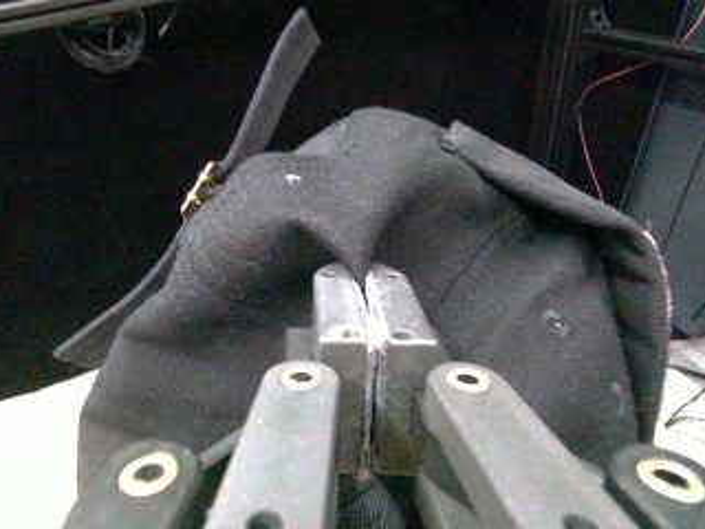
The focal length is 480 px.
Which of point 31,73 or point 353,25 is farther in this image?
point 353,25

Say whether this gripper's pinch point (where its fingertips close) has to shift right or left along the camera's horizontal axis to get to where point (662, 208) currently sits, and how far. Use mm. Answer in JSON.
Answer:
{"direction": "right", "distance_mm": 756}

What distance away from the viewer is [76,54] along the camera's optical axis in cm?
81.6

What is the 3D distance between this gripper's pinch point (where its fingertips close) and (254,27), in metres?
0.974

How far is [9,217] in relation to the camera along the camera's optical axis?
3.052 feet

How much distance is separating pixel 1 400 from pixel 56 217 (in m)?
0.573

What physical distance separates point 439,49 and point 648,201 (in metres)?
0.651

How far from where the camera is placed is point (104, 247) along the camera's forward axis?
1056mm

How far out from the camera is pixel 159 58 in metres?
0.895

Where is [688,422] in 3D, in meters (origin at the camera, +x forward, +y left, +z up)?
(1.167, -0.765, -0.361)

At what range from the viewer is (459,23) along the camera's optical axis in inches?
43.60

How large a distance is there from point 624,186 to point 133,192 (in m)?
1.212

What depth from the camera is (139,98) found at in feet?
3.012

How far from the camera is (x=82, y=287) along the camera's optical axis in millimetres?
1087

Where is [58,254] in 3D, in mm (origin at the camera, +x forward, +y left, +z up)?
(1018, 662, 22)

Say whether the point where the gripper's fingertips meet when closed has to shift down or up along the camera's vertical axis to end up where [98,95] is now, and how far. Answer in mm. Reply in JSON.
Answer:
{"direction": "up", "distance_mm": 334}

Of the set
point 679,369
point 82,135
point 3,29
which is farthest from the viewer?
point 679,369

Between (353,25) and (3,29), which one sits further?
(353,25)

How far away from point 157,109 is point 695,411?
54.59 inches

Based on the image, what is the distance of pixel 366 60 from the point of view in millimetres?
1065

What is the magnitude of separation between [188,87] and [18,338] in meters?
0.736

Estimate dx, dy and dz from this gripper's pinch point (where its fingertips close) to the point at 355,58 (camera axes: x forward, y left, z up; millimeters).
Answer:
(939, -7, 458)

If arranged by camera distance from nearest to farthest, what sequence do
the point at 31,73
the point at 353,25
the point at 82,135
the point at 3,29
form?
the point at 3,29 → the point at 31,73 → the point at 82,135 → the point at 353,25

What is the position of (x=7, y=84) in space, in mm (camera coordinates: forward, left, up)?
(808, 625, 327)

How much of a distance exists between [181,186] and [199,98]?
202 mm

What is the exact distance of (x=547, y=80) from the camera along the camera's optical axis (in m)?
1.230
